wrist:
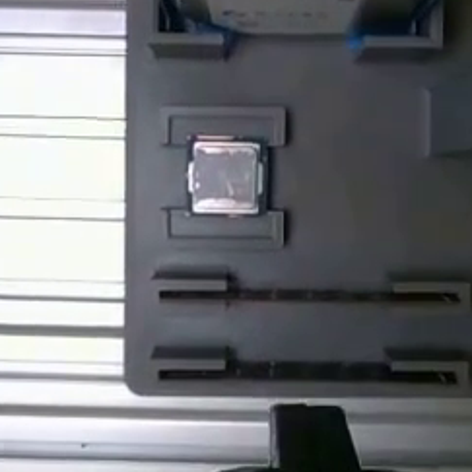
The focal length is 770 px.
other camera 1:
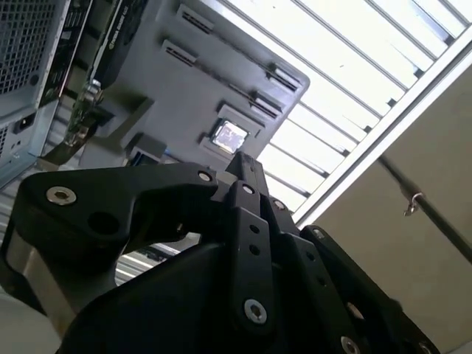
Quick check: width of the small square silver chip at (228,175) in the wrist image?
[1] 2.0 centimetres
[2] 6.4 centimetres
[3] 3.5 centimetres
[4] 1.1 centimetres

3

